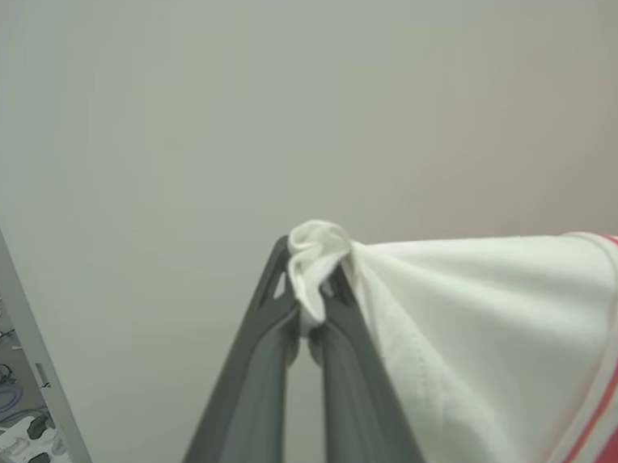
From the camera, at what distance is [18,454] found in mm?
755

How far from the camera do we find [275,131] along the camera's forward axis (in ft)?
0.925

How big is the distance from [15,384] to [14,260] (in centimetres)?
90.4

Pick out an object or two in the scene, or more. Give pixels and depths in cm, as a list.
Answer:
- pale wall (336, 65): 26.3 cm

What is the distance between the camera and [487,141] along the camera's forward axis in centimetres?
27.9

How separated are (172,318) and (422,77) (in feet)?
0.932

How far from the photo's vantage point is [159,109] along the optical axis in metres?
0.279

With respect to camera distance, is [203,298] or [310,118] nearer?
[310,118]

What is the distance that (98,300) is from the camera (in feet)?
1.149

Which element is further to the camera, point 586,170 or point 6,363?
point 6,363

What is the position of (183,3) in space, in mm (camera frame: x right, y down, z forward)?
(-84, -152, 252)

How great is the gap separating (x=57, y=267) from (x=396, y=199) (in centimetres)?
29.8

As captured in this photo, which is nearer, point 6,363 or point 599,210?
point 599,210

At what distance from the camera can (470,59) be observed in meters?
0.258

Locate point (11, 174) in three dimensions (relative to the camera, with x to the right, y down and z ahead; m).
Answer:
(-0.244, -0.047, 0.304)

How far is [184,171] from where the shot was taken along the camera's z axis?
0.297 metres

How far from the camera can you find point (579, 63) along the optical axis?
10.09 inches

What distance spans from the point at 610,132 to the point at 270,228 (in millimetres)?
247
